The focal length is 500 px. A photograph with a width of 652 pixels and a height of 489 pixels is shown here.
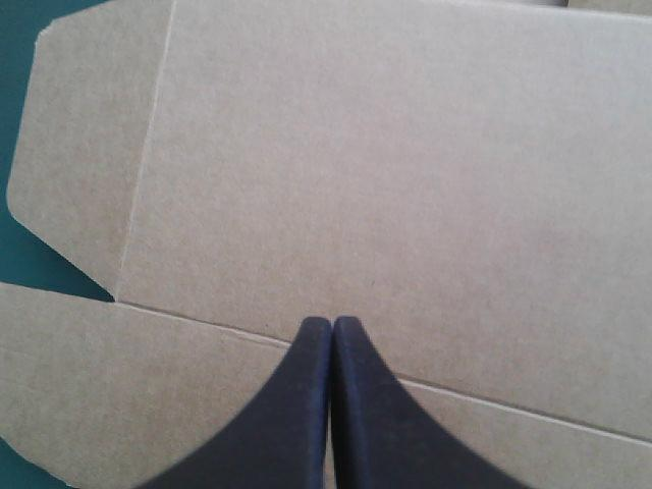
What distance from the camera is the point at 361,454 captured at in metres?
0.07

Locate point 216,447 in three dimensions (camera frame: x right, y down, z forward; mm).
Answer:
(-15, 30, 68)

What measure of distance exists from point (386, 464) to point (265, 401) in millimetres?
24

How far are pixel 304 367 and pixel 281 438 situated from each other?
23 millimetres

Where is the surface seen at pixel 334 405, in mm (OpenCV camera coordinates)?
(2, 36, 99)

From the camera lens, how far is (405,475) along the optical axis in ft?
0.20

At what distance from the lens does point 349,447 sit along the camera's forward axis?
0.235 feet

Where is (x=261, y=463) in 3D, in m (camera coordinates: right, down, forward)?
(-0.008, 0.030, 0.064)

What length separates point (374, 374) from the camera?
91 millimetres

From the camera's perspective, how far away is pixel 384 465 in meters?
0.06

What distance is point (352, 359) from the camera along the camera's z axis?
3.79 inches

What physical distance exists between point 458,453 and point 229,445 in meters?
0.03

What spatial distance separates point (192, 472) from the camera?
61 mm

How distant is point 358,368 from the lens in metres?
0.09

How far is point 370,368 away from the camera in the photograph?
0.306 ft
